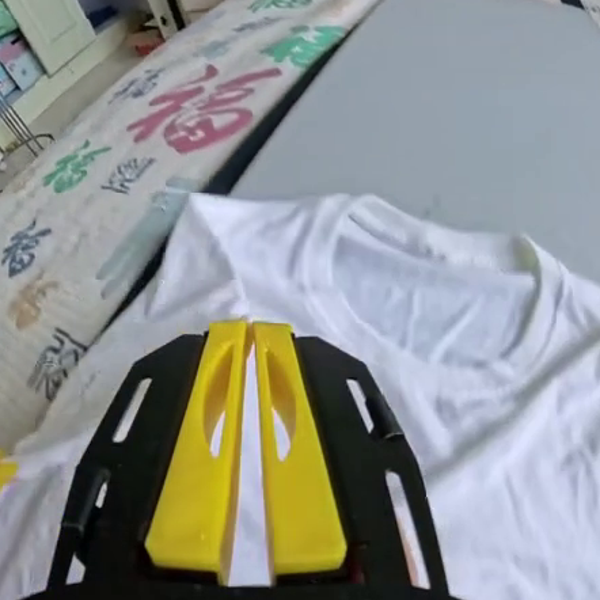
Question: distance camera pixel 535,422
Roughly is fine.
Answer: 25 centimetres

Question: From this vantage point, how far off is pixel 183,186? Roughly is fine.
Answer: 45 centimetres

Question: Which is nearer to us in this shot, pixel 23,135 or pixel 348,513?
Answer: pixel 348,513

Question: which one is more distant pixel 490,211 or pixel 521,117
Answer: pixel 521,117

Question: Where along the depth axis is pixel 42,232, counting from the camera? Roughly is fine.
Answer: 47 centimetres

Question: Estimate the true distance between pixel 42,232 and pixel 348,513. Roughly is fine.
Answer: 57 centimetres

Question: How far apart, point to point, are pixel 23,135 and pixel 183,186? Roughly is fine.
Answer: 202 centimetres

